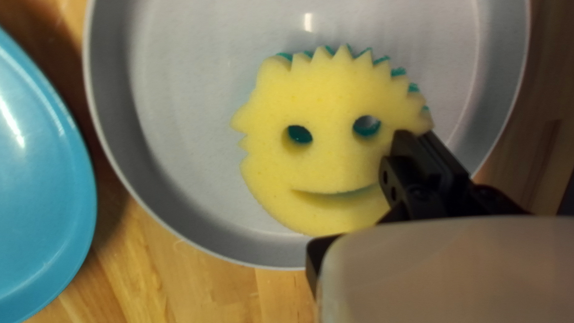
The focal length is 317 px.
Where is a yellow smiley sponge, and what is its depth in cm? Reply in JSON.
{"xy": [329, 161], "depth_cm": 15.8}
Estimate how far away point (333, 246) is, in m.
0.079
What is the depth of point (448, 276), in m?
0.065
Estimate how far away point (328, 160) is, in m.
0.158
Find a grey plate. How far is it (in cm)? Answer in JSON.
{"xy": [173, 107], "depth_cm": 18.4}
